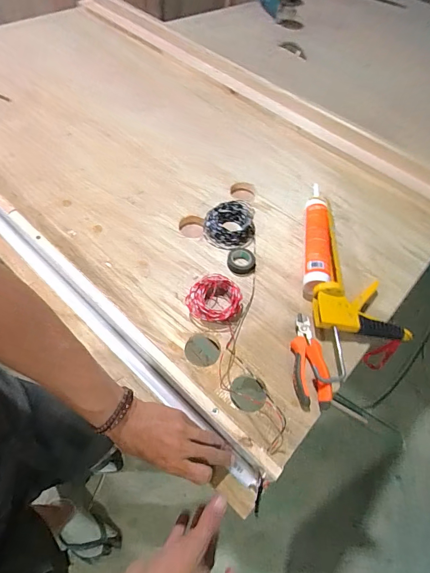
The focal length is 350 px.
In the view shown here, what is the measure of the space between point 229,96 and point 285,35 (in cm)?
66.6

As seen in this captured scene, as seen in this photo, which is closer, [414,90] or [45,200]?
[45,200]

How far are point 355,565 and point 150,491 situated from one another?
29.00 inches

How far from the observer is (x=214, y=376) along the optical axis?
54.4 centimetres

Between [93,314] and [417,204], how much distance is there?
2.486 feet

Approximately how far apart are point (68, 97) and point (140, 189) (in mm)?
497

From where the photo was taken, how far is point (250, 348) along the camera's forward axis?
22.75 inches

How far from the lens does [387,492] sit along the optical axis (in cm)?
134.2

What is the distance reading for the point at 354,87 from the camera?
4.023 feet

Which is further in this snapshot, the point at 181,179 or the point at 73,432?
the point at 181,179

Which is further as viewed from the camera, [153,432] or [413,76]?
[413,76]

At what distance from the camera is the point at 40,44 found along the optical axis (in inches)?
51.68

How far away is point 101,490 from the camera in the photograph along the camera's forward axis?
3.976 ft

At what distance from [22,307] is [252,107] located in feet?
3.014

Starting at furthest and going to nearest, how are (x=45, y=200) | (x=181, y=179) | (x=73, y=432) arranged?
1. (x=181, y=179)
2. (x=45, y=200)
3. (x=73, y=432)

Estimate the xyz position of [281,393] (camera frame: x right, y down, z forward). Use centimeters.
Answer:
(10.3, 16.6, 53.9)

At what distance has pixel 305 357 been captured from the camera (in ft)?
1.839

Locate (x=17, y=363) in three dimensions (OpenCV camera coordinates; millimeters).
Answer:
(-201, 78, 352)

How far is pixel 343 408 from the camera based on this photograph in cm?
143.3

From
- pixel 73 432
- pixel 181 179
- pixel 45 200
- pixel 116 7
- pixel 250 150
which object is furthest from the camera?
pixel 116 7

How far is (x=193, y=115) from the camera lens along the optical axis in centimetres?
102.7

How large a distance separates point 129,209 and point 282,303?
385mm

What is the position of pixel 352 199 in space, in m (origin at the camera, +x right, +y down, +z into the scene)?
(0.319, -0.201, 0.804)
